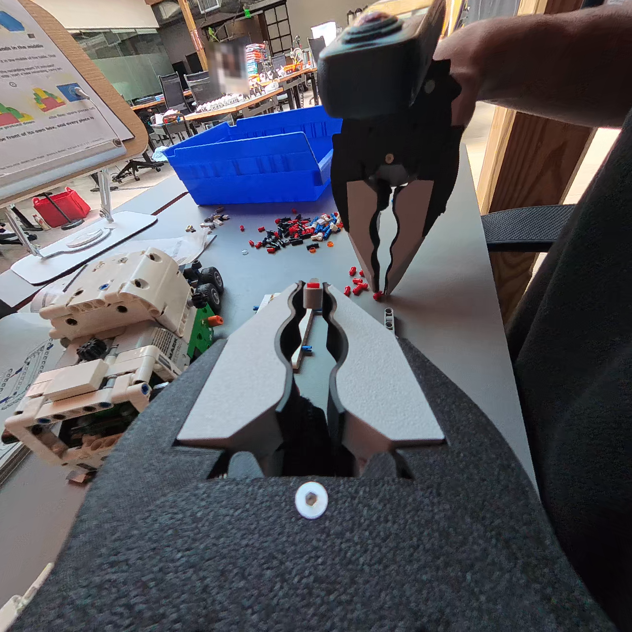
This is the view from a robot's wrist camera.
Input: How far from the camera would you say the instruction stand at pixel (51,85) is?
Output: That's 38.8 cm.
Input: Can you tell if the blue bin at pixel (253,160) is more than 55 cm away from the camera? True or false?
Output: false
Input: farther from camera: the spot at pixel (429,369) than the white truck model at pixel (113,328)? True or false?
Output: false
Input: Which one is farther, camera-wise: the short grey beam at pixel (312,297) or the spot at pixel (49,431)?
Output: I think the spot at pixel (49,431).
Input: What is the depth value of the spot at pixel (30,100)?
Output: Approximately 37.0 cm.
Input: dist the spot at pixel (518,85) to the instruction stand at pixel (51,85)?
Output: About 59.5 cm apart.
